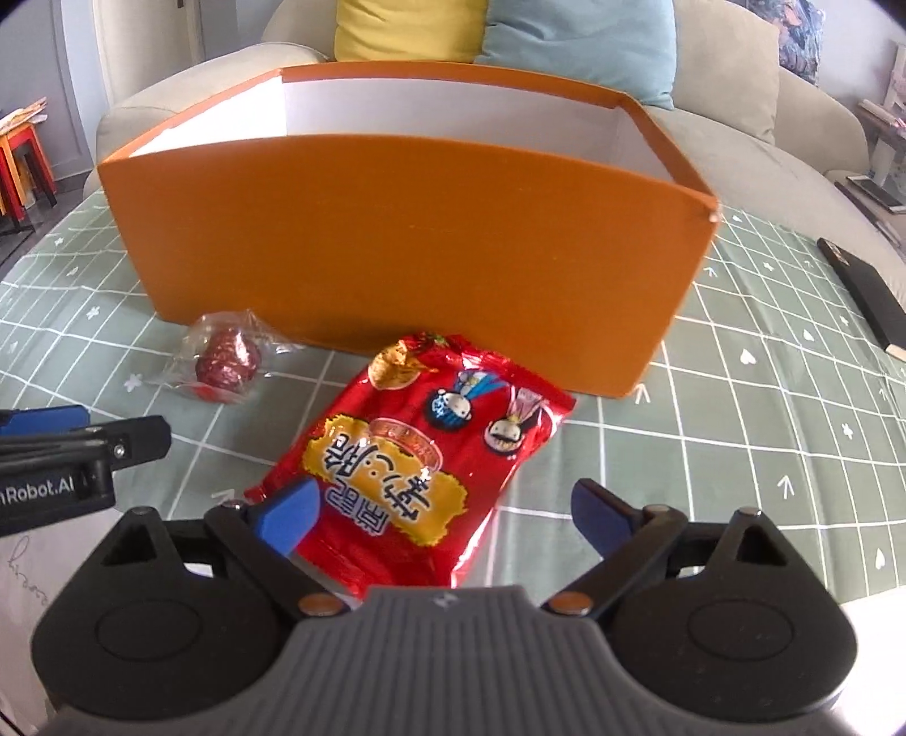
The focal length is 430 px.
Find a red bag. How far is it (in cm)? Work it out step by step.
Pixel: (413, 456)
Opposite edges: (328, 409), (490, 512)
Size in pixels = √((490 − 328)² + (512 − 409)²) = 192 px
Actual size ≈ 7.4 cm
Distance from the camera = focal length × actual size / size in pixels = 430 × 7.4 / 192 = 16.6 cm
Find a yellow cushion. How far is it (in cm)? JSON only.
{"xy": [372, 29], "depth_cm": 72.7}
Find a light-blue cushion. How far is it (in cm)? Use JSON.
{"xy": [618, 44], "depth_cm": 62.5}
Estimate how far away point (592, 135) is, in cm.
28.1
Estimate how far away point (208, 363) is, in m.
0.18
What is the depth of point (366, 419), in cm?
16.3
